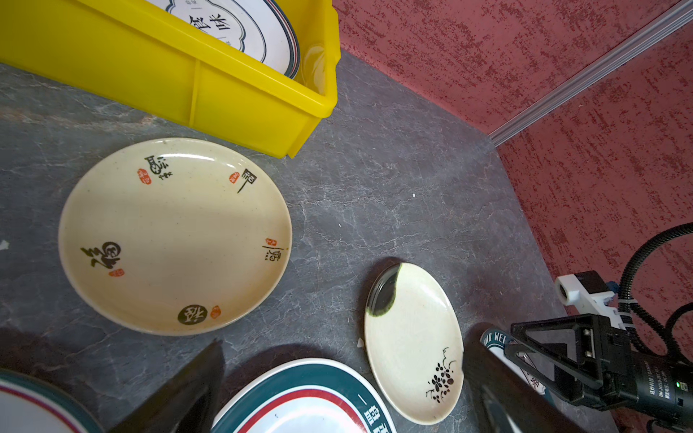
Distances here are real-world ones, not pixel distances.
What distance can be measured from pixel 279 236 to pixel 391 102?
38.0cm

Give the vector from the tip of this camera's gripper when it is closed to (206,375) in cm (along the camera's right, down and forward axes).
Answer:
(-4.6, 0.0, -1.2)

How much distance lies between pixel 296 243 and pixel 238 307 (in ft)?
0.27

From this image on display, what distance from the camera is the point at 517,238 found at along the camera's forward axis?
56.8cm

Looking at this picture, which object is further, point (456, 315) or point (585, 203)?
point (585, 203)

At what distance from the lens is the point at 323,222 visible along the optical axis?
281 millimetres

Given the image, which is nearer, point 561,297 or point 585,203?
point 561,297

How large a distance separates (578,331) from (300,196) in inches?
13.04

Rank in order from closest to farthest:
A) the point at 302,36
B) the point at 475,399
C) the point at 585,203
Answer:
the point at 475,399
the point at 302,36
the point at 585,203

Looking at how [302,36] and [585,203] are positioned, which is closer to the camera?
[302,36]

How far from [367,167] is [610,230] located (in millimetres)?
640

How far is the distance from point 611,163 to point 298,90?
2.590 ft

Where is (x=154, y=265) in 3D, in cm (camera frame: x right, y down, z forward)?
(-13.9, 3.4, 17.8)

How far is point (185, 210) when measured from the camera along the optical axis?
0.670 ft

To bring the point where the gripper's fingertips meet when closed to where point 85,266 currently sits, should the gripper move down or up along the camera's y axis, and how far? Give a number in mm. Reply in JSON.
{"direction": "up", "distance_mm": 21}

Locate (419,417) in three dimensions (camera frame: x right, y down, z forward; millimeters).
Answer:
(73, 181, 233)

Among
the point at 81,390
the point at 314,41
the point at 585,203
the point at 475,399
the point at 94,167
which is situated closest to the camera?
the point at 475,399

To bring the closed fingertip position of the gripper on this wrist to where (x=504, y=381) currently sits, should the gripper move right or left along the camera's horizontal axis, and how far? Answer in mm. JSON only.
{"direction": "right", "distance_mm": 48}

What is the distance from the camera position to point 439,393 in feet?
0.88

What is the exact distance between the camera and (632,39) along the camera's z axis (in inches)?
22.15

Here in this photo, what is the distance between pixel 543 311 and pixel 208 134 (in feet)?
2.15

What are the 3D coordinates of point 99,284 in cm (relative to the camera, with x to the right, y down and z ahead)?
(-15.3, 4.1, 15.2)

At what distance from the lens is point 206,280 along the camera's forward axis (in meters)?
0.19

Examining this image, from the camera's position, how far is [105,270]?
0.524 feet

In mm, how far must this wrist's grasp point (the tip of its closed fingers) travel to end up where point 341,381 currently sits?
141

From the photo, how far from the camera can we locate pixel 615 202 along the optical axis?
57.5 cm

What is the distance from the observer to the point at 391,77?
1.895 feet
